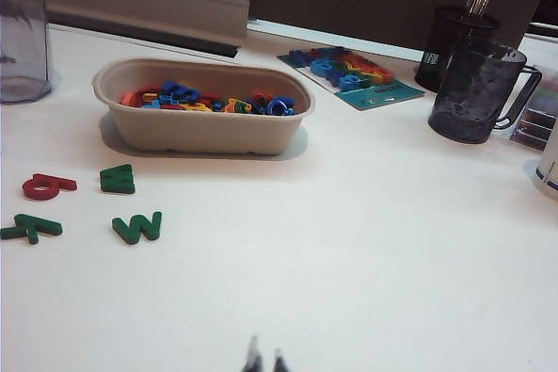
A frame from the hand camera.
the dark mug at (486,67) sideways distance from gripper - right by 19 centimetres
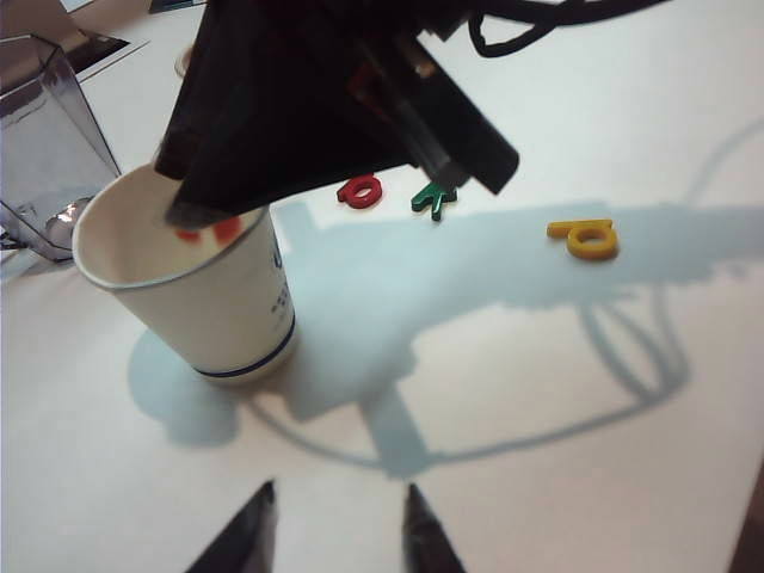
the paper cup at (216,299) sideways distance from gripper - left by 6 centimetres
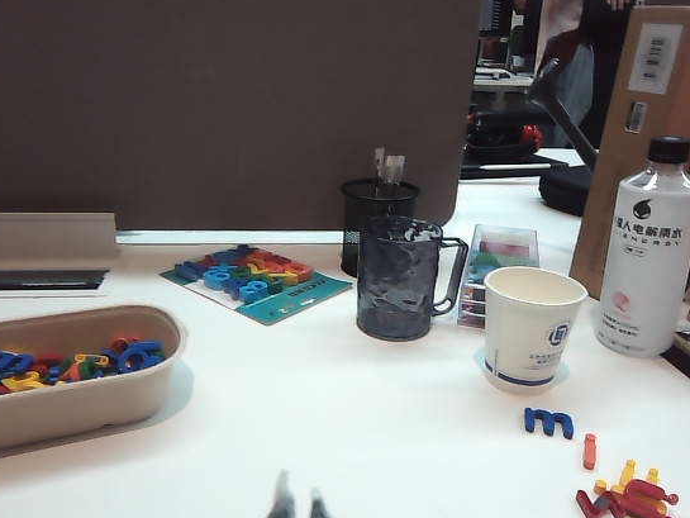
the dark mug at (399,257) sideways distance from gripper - right by 4 centimetres
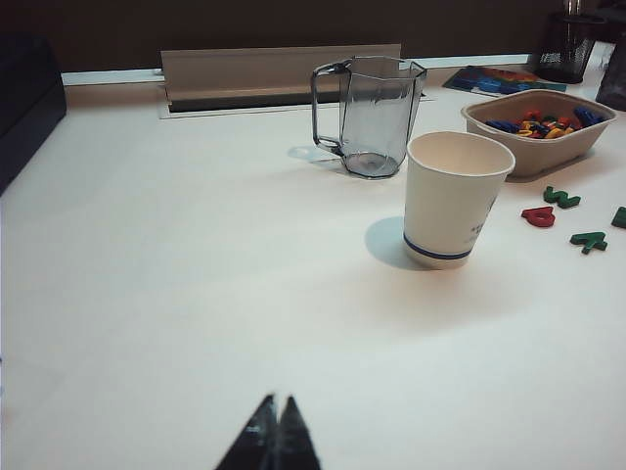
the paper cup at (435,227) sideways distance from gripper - right by 9 centimetres
